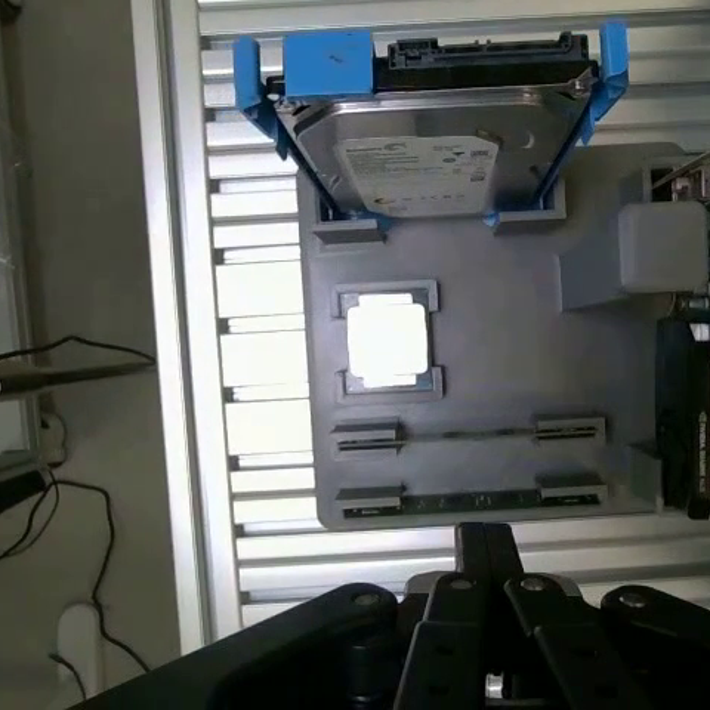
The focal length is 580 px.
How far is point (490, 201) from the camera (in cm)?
29.0
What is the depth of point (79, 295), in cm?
115.9
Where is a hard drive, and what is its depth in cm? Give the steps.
Location: (432, 129)
Edge pixels: (262, 129), (596, 119)
Size in pixels = √((596 - 262)² + (129 - 119)²) = 334 px
Actual size ≈ 11.1 cm
Depth = focal length × actual size / size in pixels = 580 × 11.1 / 334 = 19.3 cm
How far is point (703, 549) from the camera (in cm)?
34.2
